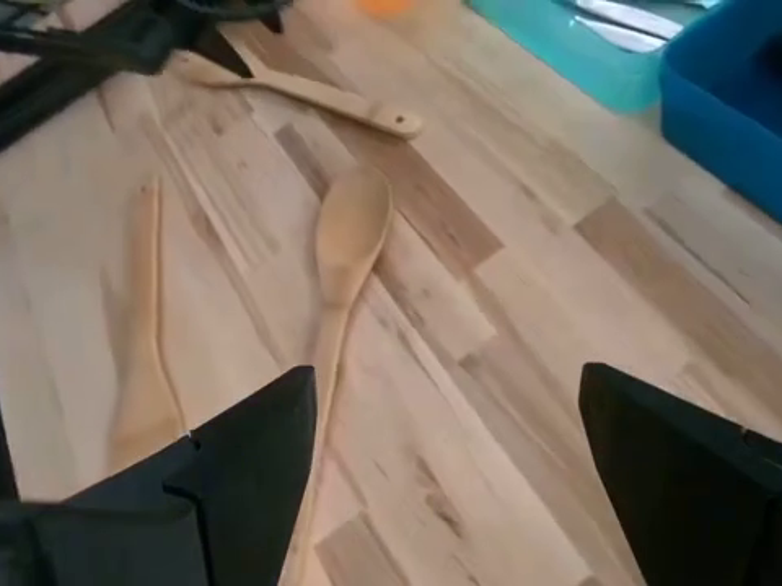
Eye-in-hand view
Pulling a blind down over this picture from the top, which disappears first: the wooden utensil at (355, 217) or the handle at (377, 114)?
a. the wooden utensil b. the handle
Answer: b
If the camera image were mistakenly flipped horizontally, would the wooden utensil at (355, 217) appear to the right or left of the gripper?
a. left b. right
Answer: b
